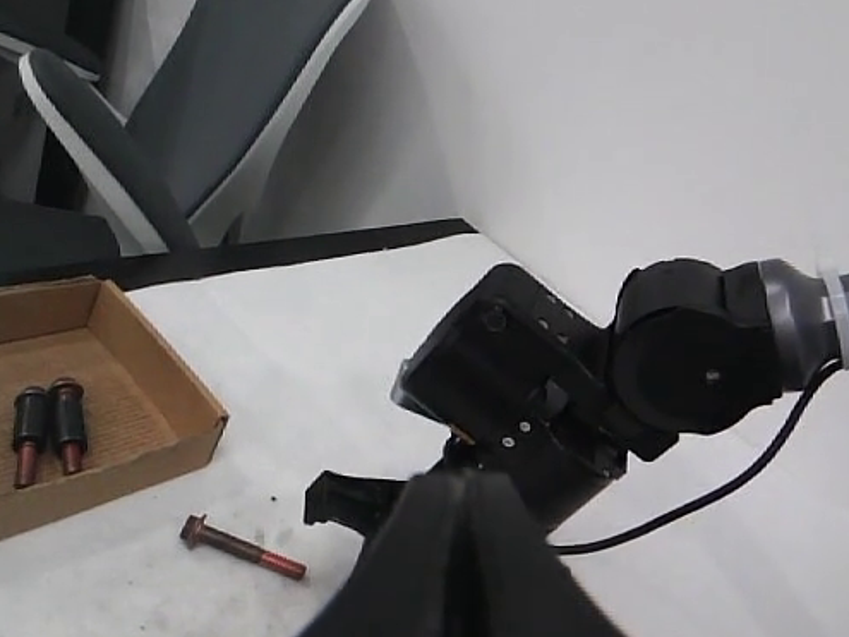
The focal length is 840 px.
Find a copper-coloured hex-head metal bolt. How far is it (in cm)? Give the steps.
Location: (198, 533)
Edges: (182, 527), (300, 563)
Span in the image = √((300 − 182)² + (563 − 527)²) = 123 px
Physical span ≈ 7.0 cm
Depth = focal length × physical span / span in the image = 840 × 7.0 / 123 = 47.8 cm
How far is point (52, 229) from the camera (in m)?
1.211
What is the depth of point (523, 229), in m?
0.946
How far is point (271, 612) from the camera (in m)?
0.471
